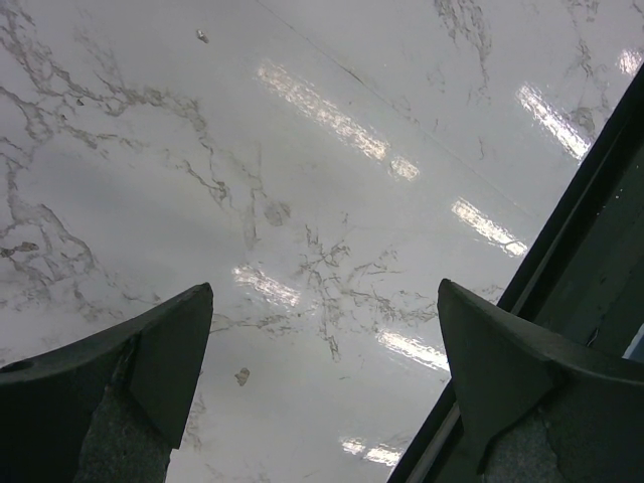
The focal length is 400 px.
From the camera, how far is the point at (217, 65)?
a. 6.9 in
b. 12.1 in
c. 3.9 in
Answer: a. 6.9 in
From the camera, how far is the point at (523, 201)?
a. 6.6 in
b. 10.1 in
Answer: b. 10.1 in
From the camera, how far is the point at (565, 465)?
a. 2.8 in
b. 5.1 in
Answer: a. 2.8 in
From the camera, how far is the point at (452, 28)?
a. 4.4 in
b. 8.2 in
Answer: b. 8.2 in
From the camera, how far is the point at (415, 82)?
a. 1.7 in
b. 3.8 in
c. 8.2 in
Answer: c. 8.2 in
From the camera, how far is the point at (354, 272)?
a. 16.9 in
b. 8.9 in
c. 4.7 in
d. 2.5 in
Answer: b. 8.9 in
